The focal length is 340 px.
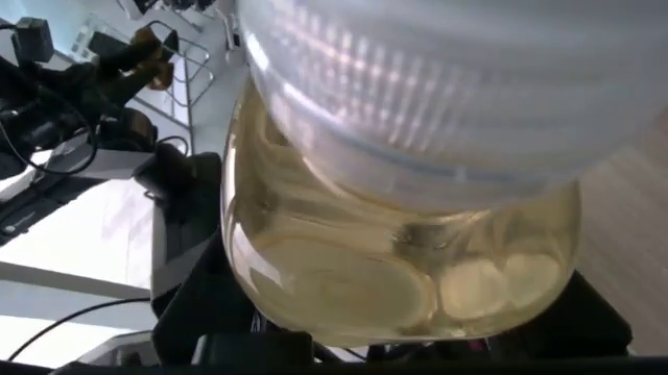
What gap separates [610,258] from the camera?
327 millimetres

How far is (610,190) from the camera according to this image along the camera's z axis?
35.2cm

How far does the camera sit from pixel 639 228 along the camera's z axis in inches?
12.79

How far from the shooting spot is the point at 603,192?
35.4 cm

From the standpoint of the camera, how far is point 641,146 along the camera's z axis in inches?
13.95

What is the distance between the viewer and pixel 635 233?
32.4 cm

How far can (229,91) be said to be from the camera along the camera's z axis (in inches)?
96.74

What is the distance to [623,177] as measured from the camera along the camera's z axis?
0.351 metres
